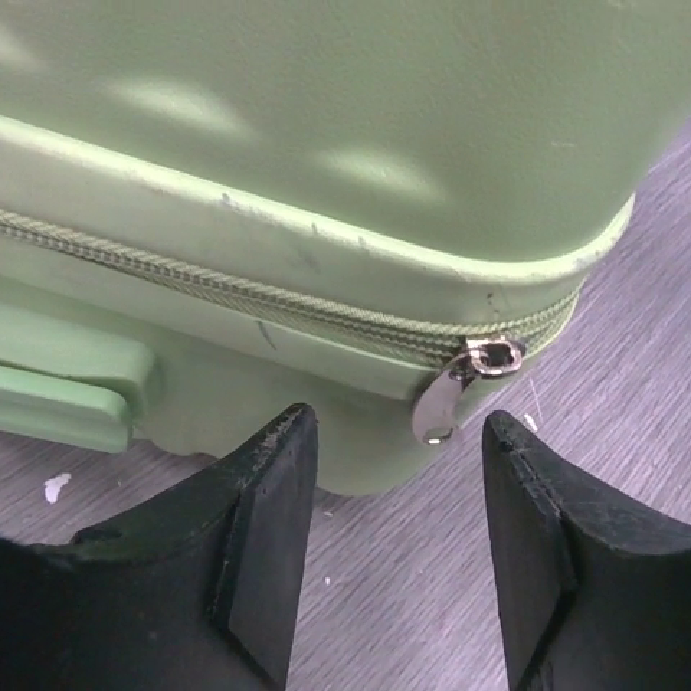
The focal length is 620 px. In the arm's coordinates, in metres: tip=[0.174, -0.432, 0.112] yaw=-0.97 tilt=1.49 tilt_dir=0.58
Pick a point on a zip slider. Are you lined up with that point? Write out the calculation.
Zip slider: pixel (491, 356)
Where the gripper would land if lowered vertically: (398, 423)
Error right in the image ≈ 0.008 m
Error up in the image ≈ -0.003 m
Image right, in the arm's axes = (cos(yaw), sin(yaw)) = (cos(-0.97), sin(-0.97)) = (0.565, -0.825)
Image up, in the arm's axes = (-sin(yaw), cos(yaw)) = (0.825, 0.565)
Move = error right × image right + error up × image up = 0.008 × (0.565, -0.825) + (-0.003) × (0.825, 0.565) = (0.002, -0.008) m
Target = tip + move = (0.174, -0.432) + (0.002, -0.008) = (0.176, -0.440) m
Length of the move = √(0.002² + (-0.008)²) = 0.008 m
Lined up (within 0.02 m)? 0.008 < 0.02, so yes
